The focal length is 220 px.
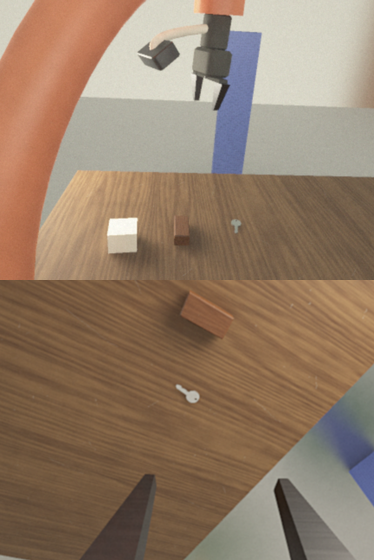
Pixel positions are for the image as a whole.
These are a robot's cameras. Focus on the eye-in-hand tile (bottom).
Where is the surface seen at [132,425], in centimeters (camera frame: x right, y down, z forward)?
(-10.0, 1.3, 42.9)

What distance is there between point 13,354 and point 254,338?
36.3 cm

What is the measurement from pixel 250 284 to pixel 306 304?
0.266ft

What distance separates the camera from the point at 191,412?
406mm

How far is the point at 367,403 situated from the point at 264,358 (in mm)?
1342

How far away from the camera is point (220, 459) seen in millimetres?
466

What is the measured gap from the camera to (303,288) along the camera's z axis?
11.59 inches

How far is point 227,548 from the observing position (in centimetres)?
227.8

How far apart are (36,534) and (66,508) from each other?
18.0 cm

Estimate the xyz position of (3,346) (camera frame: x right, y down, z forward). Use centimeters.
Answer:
(-26.9, -10.6, 36.1)

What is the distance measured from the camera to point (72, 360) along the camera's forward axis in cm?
36.7

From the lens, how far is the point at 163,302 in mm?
315

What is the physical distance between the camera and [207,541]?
7.253ft

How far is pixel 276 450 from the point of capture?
0.444 m

